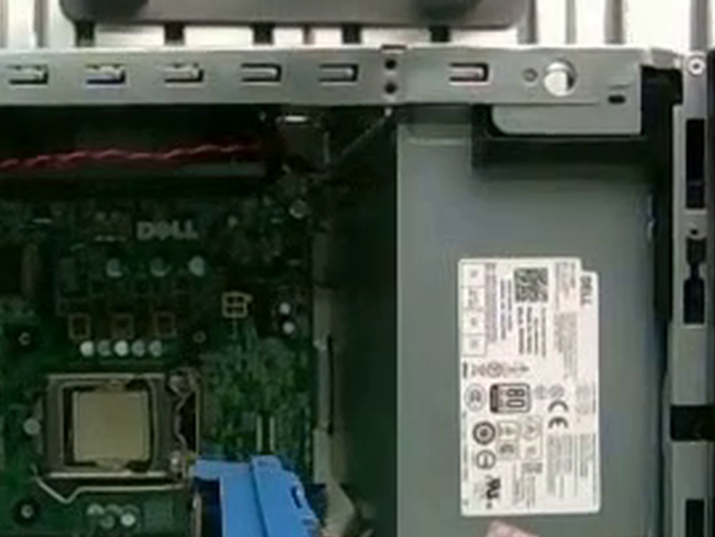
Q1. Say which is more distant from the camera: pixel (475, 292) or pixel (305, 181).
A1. Pixel (305, 181) is the farther one.

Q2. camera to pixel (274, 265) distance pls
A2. 454 millimetres.

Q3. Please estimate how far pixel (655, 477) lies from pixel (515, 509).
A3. I get 43 millimetres.

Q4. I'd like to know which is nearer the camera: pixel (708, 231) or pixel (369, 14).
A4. That's pixel (708, 231).

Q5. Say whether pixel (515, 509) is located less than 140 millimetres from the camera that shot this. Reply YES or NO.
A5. NO

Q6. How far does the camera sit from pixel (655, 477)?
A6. Estimated at 330 millimetres.

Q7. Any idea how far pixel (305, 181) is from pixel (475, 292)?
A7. Best guess: 153 millimetres.

